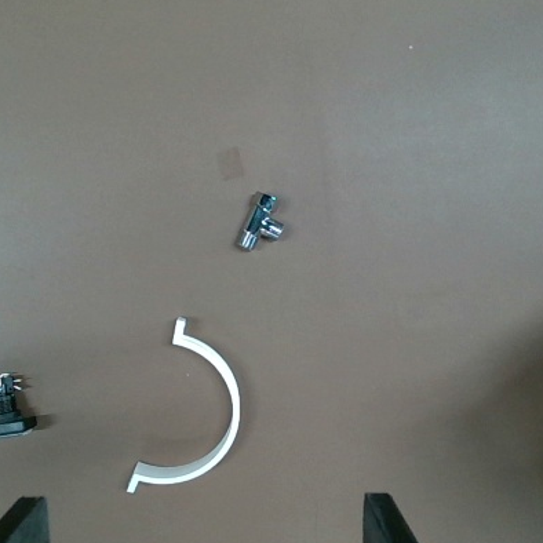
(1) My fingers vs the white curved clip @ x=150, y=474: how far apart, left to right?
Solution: 0.089 m to the left.
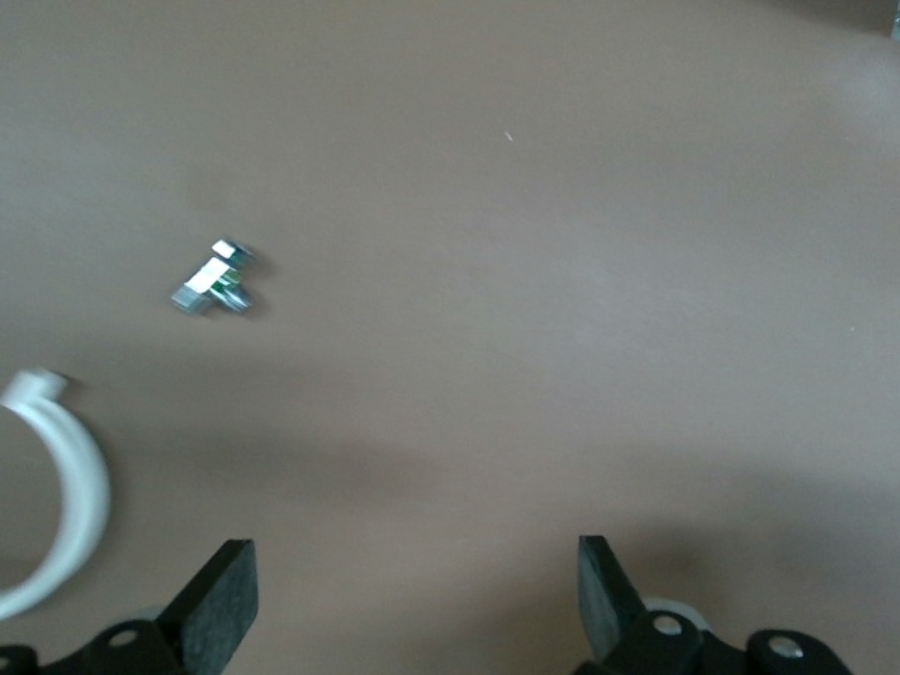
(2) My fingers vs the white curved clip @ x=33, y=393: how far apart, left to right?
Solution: 0.270 m to the left.
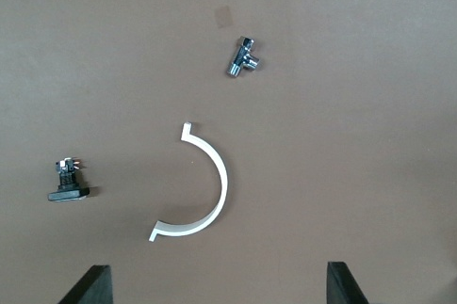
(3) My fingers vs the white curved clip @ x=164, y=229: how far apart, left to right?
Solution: 0.115 m to the left.
